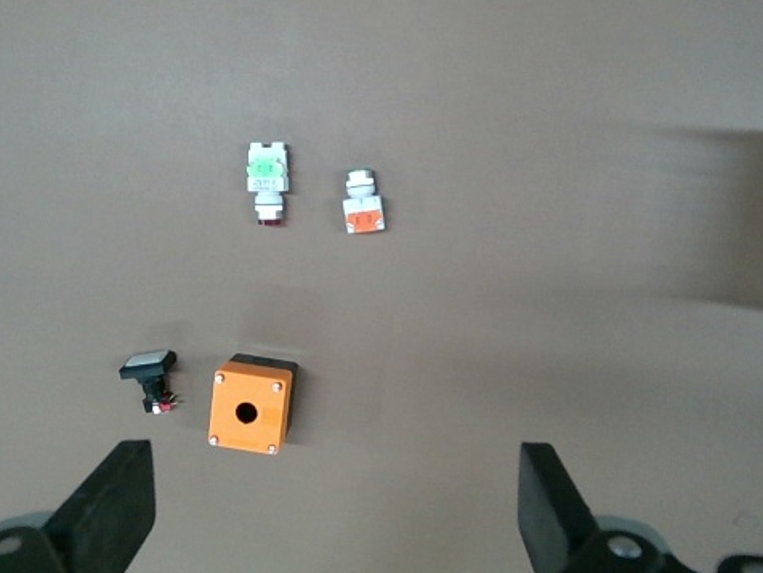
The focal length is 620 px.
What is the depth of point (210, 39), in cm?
63.6
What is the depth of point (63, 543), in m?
0.11
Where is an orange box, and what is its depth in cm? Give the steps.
Position in the image: (250, 405)
Edges: (213, 398), (291, 409)
Size in the image = sqrt((291 - 213)^2 + (409 - 398)^2) = 79 px
Physical size: about 7.7 cm
Distance from the camera = focal length * physical size / size in the image = 620 * 7.7 / 79 = 60.4 cm
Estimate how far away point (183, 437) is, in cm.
68.1
